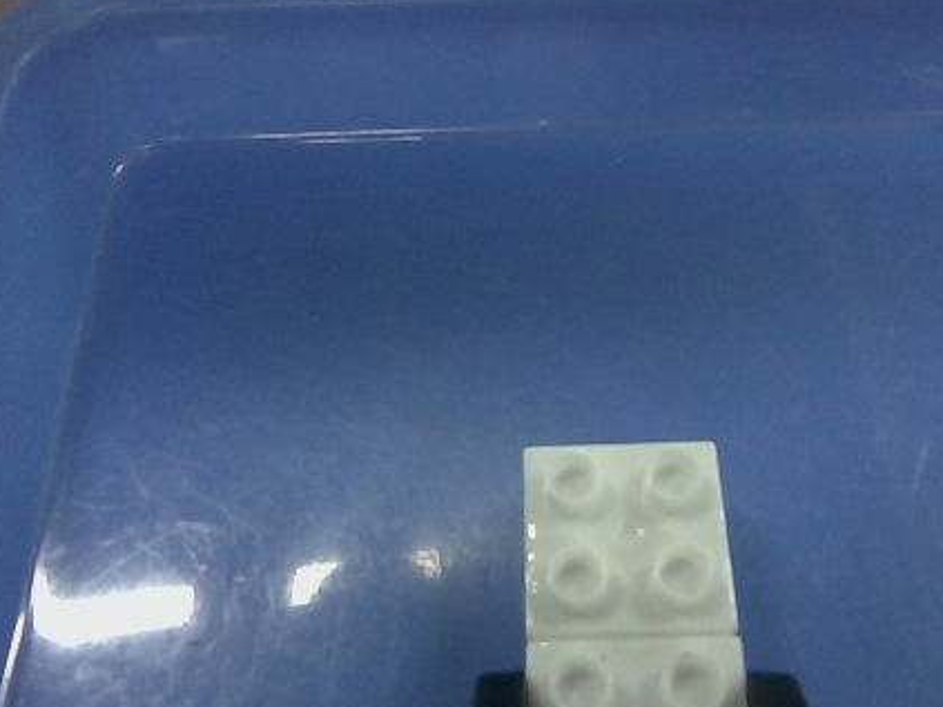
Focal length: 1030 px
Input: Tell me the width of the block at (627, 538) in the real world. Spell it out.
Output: three centimetres
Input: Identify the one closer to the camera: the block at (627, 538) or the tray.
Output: the block
